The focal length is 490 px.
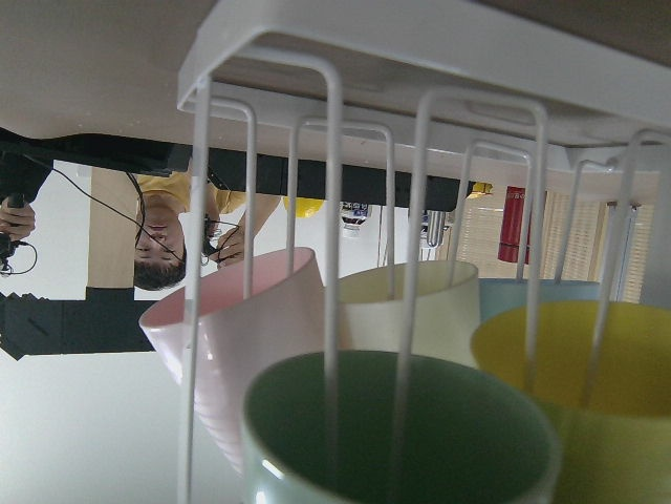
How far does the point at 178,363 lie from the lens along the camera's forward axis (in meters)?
0.180

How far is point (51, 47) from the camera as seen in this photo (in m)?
0.170

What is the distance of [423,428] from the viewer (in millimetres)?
153

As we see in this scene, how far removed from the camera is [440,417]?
0.491 feet

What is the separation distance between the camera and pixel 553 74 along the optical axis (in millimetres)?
107

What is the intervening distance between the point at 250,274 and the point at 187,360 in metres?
0.054

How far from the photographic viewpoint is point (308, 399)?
0.149m

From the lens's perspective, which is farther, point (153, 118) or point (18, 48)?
point (153, 118)

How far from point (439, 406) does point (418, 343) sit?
51 millimetres

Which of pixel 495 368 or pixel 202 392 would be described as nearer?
pixel 495 368

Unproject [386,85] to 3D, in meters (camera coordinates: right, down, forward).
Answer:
(0.018, -0.062, 0.179)

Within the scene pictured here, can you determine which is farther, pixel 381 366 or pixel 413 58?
pixel 381 366

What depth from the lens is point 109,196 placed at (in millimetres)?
1056

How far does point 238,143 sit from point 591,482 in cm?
41.7

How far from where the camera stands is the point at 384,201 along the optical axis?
644mm

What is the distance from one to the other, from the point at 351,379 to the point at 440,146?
0.140 meters

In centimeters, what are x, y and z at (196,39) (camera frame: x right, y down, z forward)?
(-4.1, -6.4, 14.5)
